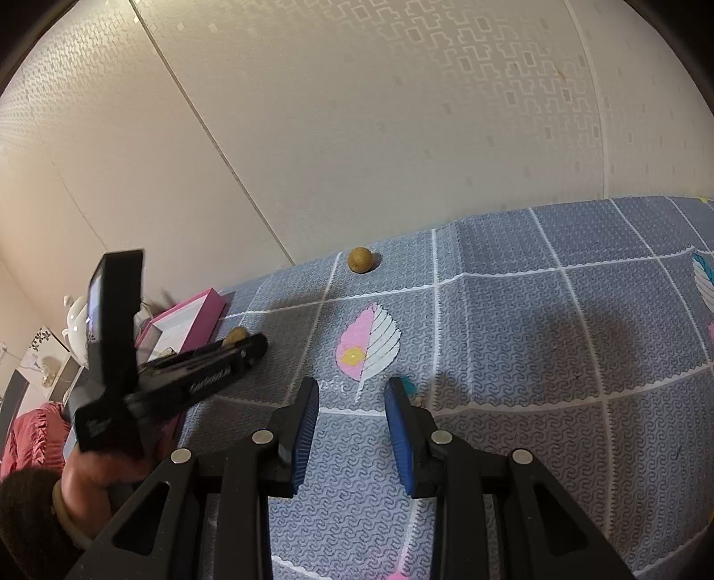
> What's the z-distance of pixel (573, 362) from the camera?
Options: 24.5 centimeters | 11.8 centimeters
11.8 centimeters
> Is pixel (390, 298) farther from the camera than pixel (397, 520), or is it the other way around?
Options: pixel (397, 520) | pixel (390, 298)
pixel (390, 298)
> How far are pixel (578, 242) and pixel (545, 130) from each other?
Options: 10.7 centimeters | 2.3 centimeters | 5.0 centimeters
10.7 centimeters
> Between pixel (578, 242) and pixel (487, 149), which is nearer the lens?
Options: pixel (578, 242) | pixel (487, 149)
pixel (578, 242)
